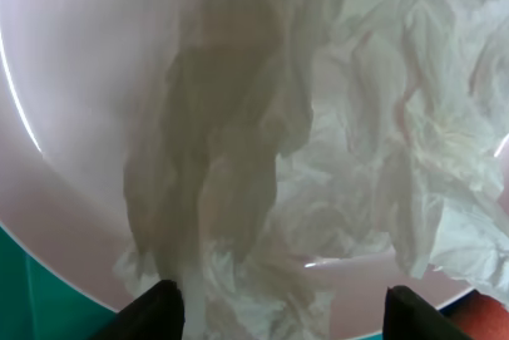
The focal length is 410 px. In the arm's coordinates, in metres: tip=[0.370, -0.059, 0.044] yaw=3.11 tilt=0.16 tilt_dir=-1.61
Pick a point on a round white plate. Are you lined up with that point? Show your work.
Round white plate: pixel (34, 8)
Where the gripper would land: (281, 246)
Gap right in the picture ≈ -0.071 m
Gap up in the picture ≈ 0.067 m
Picture right, in the arm's axes = (cos(yaw), sin(yaw)) = (cos(3.11), sin(3.11)) = (-1.000, 0.032)
Picture up, in the arm's axes = (-sin(yaw), cos(yaw)) = (-0.032, -1.000)
Move = gap right * picture right + gap up * picture up = -0.071 * (-1.000, 0.032) + 0.067 * (-0.032, -1.000) = (0.069, -0.069) m
New position = tip + move = (0.370, -0.059) + (0.069, -0.069) = (0.439, -0.128) m
Distance to move = sqrt(0.069^2 + (-0.069)^2) = 0.098 m
Lined up (within 0.02 m)? 0.098 >= 0.02, so no
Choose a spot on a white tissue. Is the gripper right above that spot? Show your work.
White tissue: pixel (340, 93)
Where the gripper would land: (281, 246)
Gap right in the picture ≈ 0.016 m
Gap up in the picture ≈ 0.045 m
Picture right, in the arm's axes = (cos(yaw), sin(yaw)) = (cos(3.11), sin(3.11)) = (-1.000, 0.032)
Picture up, in the arm's axes = (-sin(yaw), cos(yaw)) = (-0.032, -1.000)
Move = gap right * picture right + gap up * picture up = 0.016 * (-1.000, 0.032) + 0.045 * (-0.032, -1.000) = (-0.017, -0.044) m
New position = tip + move = (0.370, -0.059) + (-0.017, -0.044) = (0.353, -0.103) m
Distance to move = sqrt((-0.017)^2 + (-0.044)^2) = 0.047 m
Lined up (within 0.02 m)? 0.047 >= 0.02, so no
